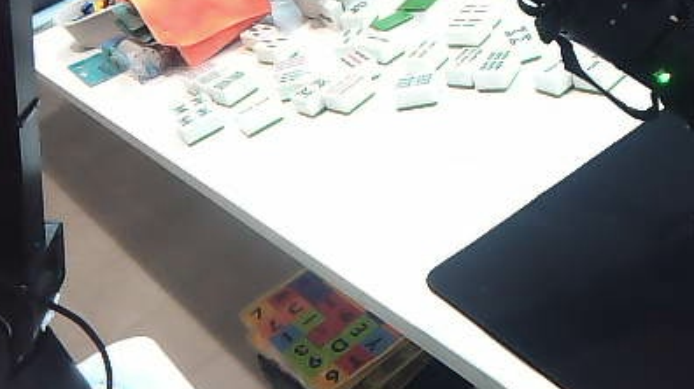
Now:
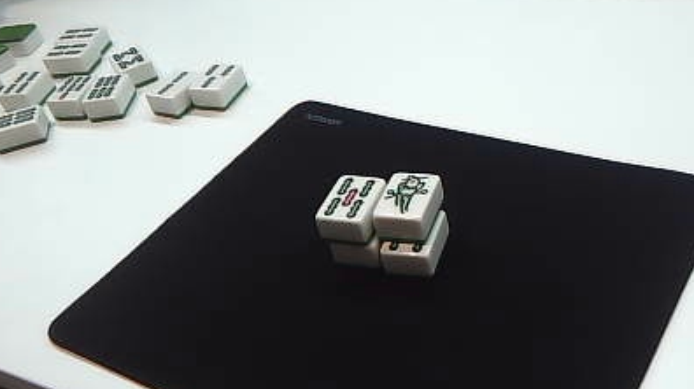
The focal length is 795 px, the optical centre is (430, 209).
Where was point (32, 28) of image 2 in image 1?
[434, 0]
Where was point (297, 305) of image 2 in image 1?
[666, 305]
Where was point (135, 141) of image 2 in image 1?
[517, 113]
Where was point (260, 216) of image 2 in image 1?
[634, 206]
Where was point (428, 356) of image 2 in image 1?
out of view
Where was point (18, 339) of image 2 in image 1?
[401, 279]
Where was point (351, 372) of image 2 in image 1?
out of view
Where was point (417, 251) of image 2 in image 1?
out of view
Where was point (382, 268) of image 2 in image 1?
out of view
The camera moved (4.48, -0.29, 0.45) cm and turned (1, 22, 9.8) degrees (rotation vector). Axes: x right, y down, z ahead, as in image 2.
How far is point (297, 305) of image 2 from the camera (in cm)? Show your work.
Match in image 1: (666, 305)
Lens distortion: small
With the camera's turn undone = (666, 305) rotated by (-1, -22, -9.8) degrees = (369, 301)
Parallax in x = 369 - 297 = 72 px
Pixels from centre = 369 - 430 = -61 px
Depth = (focal length * move right - pixels from centre * move ahead) / parallax = (795 * 4.48 - (-61) * 0.45) / 72 = (3561.6 - (-27.45)) / 72 = 3589.05 / 72 = 49.8 cm
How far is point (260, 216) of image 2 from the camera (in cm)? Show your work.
Match in image 1: (634, 206)
Lens distortion: small
With the camera's turn undone = (634, 206) rotated by (-1, -22, -9.8) degrees = (323, 212)
Parallax in x = 323 - 260 = 63 px
Pixels from centre = 323 - 430 = -107 px
Depth = (focal length * move right - pixels from centre * move ahead) / parallax = (795 * 4.48 - (-107) * 0.45) / 63 = (3561.6 - (-48.15)) / 63 = 3609.75 / 63 = 57.3 cm
